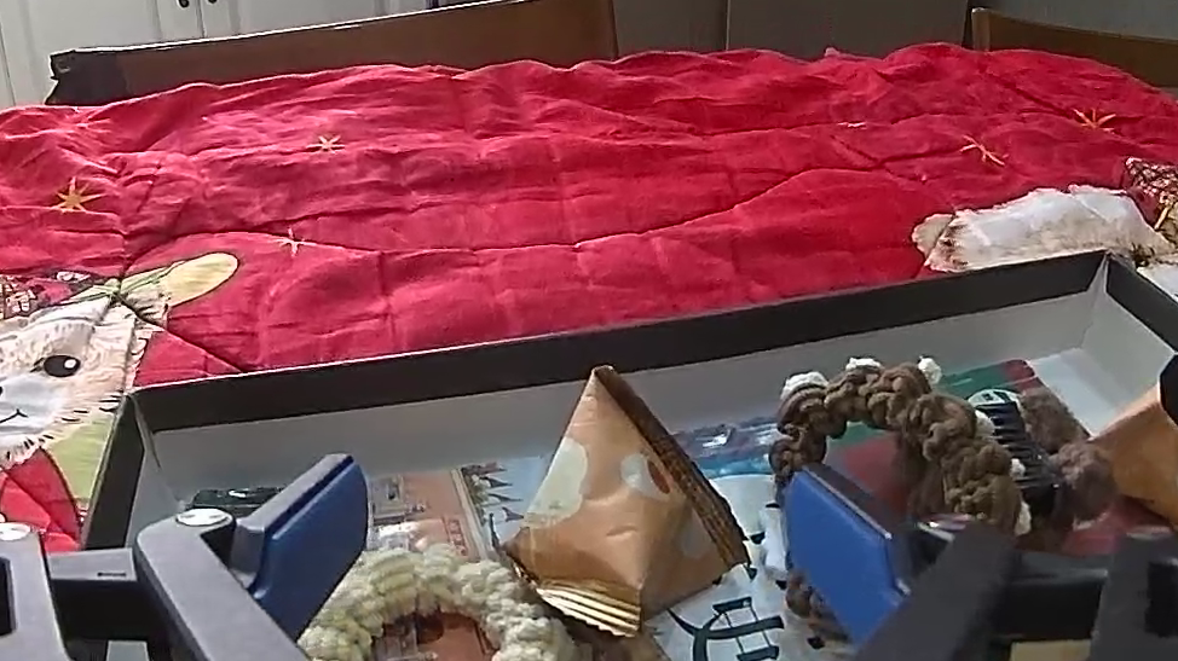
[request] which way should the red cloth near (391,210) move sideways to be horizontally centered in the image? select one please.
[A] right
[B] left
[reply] A
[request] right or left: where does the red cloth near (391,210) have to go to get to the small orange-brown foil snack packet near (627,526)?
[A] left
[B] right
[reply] B
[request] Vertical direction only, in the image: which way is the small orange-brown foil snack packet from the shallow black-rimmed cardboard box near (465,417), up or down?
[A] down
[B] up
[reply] A
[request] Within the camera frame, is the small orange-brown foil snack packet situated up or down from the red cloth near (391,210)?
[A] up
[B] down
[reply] B
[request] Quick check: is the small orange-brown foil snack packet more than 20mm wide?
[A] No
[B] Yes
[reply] B
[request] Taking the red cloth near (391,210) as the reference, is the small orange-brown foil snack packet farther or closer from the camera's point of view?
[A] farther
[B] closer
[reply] B
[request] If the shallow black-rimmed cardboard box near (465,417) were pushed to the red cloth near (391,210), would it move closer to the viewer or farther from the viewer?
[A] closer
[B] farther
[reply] B
